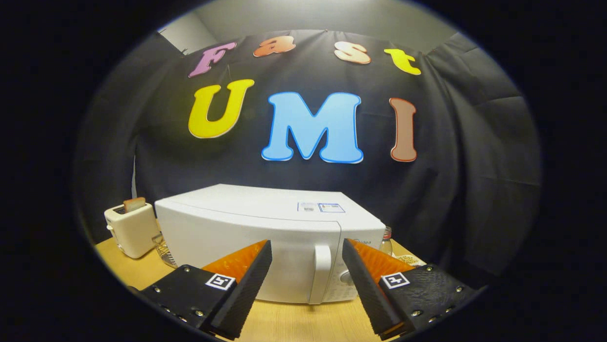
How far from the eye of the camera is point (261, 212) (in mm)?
241

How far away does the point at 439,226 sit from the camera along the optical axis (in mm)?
500

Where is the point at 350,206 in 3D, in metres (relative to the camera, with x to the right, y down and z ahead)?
(0.095, 0.081, 0.307)

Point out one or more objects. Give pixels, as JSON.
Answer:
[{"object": "counter", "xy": [295, 324]}]

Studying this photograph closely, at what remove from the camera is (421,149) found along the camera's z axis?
52.8 centimetres

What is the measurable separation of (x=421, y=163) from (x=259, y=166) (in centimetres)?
63.5

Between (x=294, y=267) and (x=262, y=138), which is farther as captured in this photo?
(x=262, y=138)

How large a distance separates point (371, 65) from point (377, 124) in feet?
1.245

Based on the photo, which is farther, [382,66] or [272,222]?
[382,66]

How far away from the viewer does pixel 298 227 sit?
196 mm

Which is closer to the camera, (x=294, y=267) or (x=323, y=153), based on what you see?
(x=294, y=267)

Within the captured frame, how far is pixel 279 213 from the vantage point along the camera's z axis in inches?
9.81

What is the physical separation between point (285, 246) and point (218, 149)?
0.514 meters

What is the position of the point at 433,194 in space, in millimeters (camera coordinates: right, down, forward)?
(554, 107, 515)

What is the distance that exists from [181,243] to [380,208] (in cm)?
61.4

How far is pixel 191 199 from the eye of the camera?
0.863ft

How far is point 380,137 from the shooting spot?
1.725ft

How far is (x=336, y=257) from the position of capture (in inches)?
7.68
